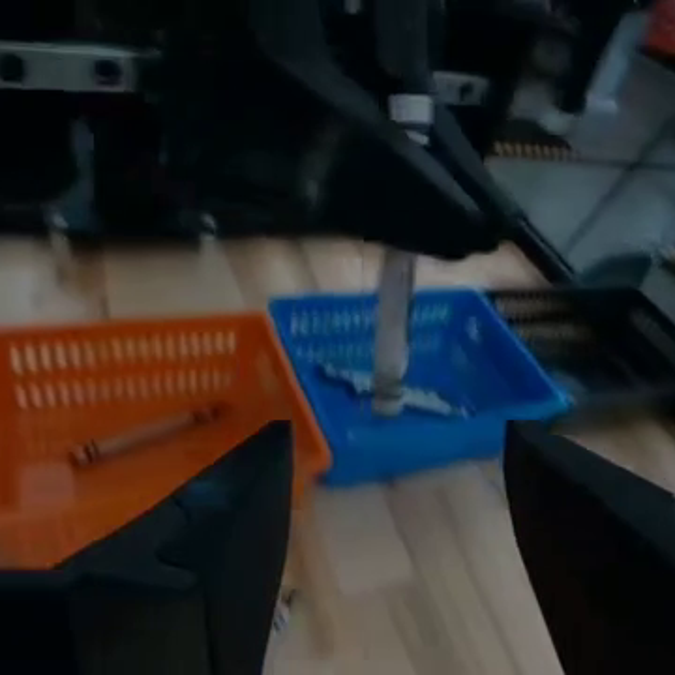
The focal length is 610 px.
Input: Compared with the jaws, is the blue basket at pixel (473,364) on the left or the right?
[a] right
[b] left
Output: a
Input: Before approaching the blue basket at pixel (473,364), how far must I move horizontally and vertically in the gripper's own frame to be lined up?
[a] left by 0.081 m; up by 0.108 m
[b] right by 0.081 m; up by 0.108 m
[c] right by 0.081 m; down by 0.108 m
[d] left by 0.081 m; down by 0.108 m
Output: c
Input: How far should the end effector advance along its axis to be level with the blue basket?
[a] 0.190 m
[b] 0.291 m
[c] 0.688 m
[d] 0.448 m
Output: b
